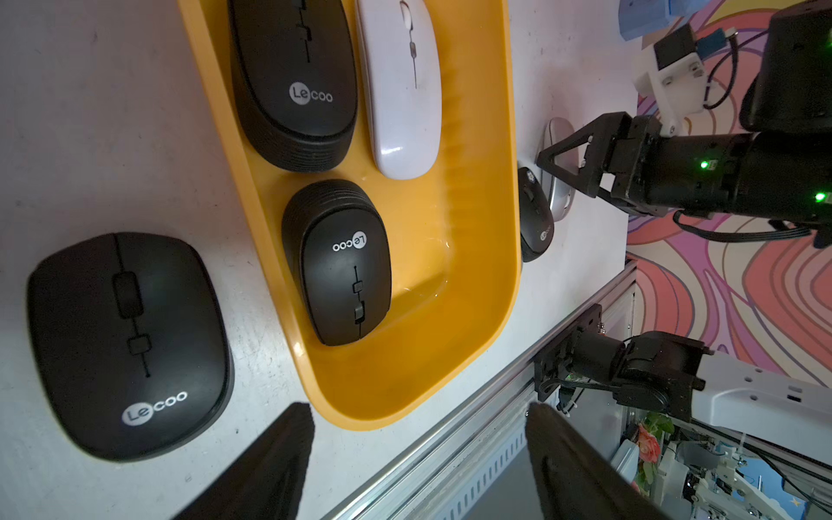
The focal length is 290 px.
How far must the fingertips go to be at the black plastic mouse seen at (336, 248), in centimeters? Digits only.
9.5

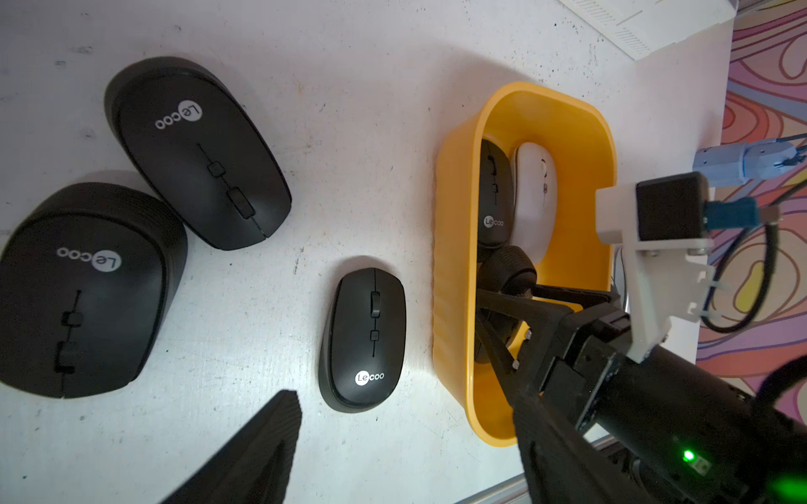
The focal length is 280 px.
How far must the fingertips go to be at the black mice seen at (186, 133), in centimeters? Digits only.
15.3

